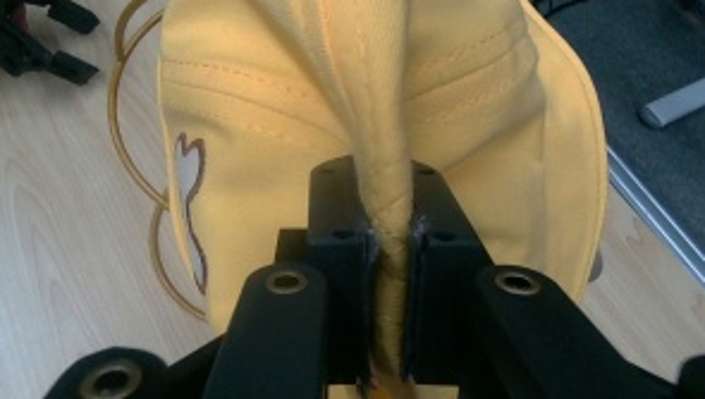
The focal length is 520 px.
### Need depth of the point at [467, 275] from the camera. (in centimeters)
8.0

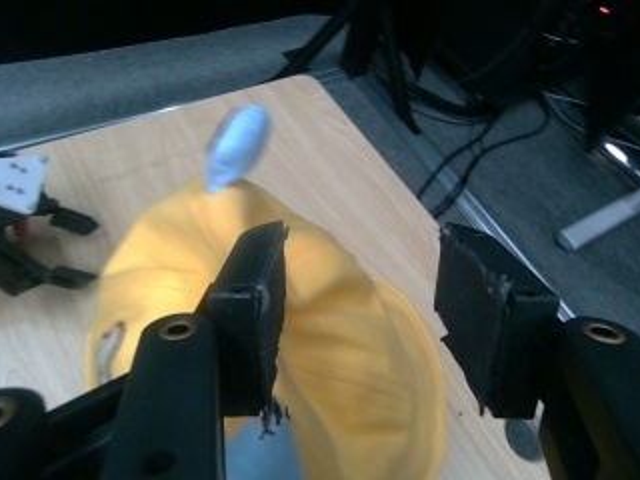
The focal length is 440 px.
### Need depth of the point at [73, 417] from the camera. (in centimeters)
6.1

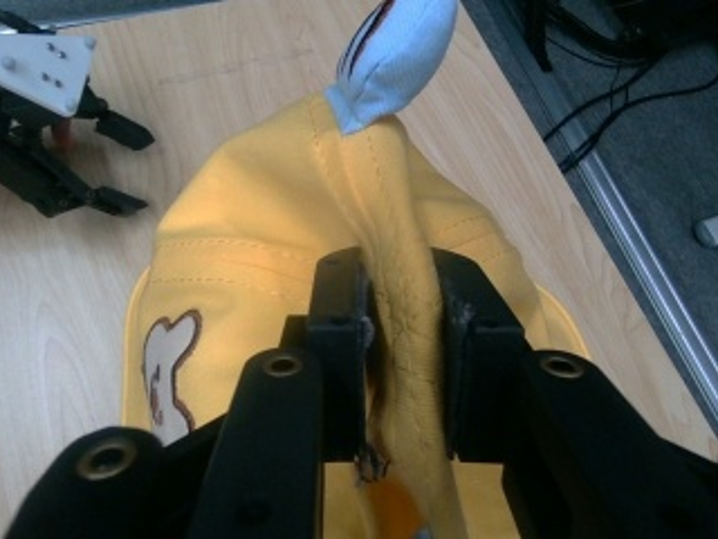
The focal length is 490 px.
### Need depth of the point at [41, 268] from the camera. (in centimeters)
36.1

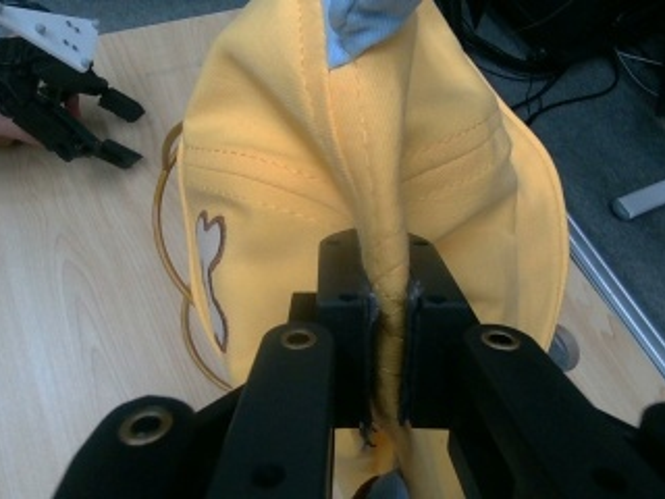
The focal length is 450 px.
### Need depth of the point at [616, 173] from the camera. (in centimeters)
143.9

